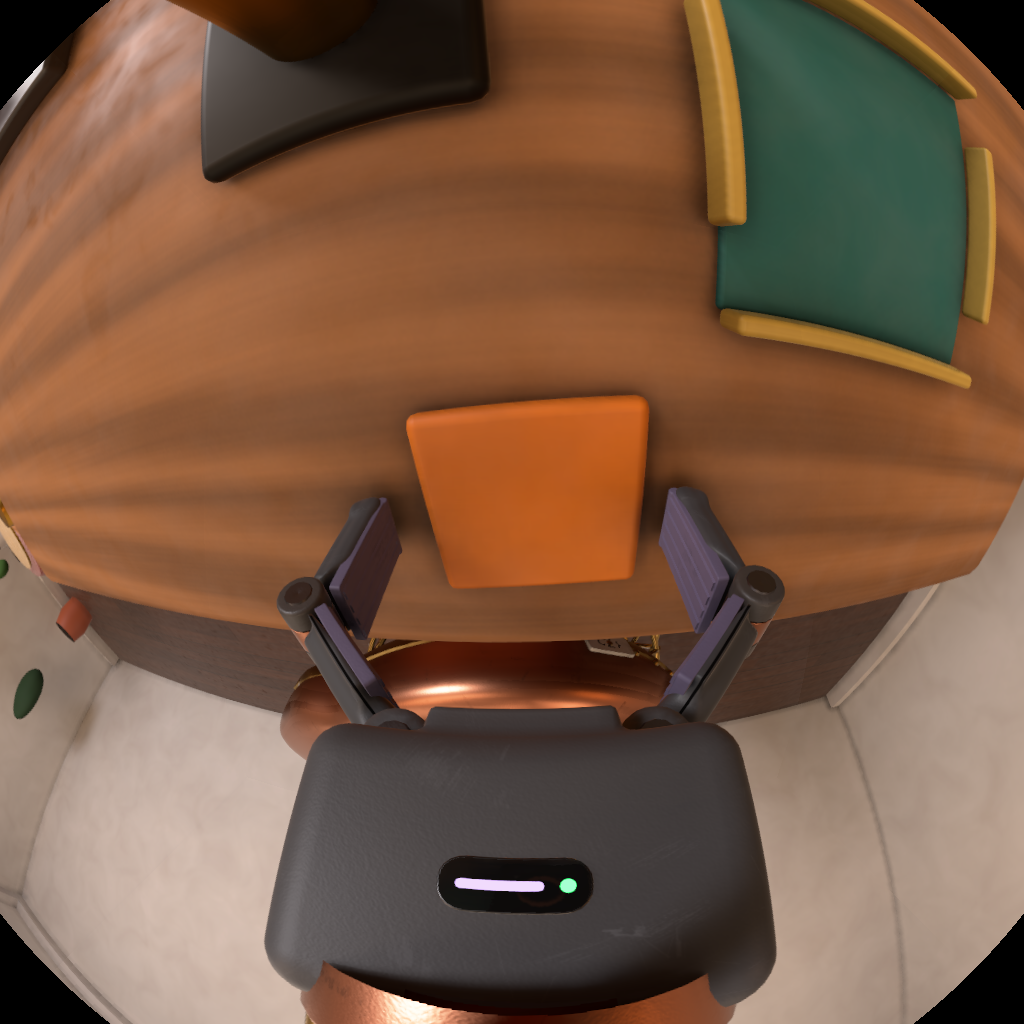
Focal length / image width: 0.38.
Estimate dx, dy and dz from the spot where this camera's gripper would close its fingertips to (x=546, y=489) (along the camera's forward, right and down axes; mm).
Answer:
(-11, 5, -10)

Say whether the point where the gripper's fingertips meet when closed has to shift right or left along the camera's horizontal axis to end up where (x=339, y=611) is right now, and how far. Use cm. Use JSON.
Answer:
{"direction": "left", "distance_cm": 5.8}

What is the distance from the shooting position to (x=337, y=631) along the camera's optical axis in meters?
0.09

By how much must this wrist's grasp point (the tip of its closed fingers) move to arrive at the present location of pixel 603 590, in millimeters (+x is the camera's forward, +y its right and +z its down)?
(27, 34, 31)

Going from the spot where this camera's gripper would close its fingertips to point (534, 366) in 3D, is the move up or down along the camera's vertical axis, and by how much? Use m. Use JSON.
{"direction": "up", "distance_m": 0.045}

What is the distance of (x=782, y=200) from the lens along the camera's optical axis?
6.8 centimetres

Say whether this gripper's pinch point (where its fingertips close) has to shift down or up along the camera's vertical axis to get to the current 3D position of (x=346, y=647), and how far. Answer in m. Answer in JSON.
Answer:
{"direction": "down", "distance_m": 0.028}

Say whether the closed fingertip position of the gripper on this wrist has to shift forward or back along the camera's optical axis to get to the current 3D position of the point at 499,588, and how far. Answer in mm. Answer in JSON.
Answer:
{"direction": "forward", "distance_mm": 28}

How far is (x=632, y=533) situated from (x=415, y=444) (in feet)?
0.26

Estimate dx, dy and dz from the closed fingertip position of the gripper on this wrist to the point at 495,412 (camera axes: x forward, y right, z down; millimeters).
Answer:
(-25, -10, -32)

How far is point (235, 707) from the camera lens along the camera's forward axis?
2.32 m

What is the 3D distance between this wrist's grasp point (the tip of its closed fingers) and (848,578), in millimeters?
186

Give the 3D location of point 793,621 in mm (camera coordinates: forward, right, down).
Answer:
(1468, 1326, 516)

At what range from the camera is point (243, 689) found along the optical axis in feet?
7.13

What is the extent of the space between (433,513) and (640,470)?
0.231 ft

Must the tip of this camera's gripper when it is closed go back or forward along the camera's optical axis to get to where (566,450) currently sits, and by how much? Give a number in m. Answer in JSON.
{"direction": "back", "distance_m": 0.020}

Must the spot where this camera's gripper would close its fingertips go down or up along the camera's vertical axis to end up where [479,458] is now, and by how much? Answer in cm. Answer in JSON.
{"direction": "up", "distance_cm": 1.9}

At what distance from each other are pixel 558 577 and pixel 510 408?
69 millimetres

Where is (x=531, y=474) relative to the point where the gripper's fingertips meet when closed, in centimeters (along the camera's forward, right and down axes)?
(-1.4, 0.0, -1.4)

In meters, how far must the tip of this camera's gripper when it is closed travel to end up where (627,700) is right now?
0.20
